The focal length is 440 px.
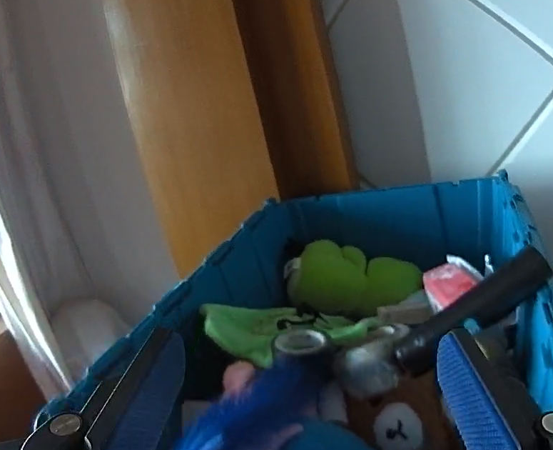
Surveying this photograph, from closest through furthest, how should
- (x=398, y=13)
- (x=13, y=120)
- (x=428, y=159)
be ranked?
(x=398, y=13) → (x=428, y=159) → (x=13, y=120)

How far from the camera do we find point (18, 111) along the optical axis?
1.175 m

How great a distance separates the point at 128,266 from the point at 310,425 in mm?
1116

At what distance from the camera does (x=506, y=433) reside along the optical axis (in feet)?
0.233

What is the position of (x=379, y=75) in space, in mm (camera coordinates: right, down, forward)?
(189, -280, 775)

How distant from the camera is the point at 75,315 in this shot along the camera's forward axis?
122.0 cm

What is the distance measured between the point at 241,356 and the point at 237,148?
45.1 cm

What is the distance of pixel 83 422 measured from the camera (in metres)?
0.076

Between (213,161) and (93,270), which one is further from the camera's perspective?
(93,270)

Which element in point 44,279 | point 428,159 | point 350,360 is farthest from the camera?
point 44,279

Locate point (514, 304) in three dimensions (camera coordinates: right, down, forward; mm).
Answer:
(190, 65, 313)

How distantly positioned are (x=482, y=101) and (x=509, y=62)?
0.090 meters

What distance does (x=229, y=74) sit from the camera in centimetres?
73.4

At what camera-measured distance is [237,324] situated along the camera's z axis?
45.7 centimetres

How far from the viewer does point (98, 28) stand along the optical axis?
3.456 feet

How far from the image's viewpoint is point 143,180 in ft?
3.873

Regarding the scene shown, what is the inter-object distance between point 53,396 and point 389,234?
3.770 feet

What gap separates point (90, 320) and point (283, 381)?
1.025m

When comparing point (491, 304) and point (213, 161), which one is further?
point (213, 161)

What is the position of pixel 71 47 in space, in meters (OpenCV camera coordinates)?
(-0.605, -0.508, 1.110)

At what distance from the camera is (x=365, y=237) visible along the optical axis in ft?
2.403

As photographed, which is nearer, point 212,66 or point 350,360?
point 350,360

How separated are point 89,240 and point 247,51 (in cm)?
93.1
